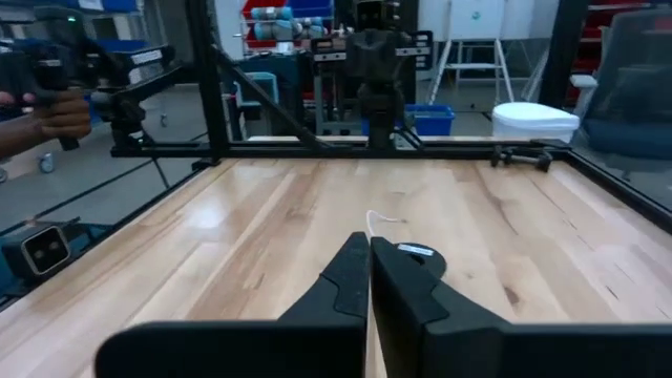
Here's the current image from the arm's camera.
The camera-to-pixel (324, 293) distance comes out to 0.067 metres.
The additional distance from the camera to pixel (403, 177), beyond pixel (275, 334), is 0.576 metres.
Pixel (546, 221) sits 0.453 metres from the camera.
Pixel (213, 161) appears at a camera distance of 0.727 metres.
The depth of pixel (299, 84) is 2.442 metres.
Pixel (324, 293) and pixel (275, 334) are 0.033 metres apart.
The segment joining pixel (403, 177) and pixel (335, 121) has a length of 2.186 metres.
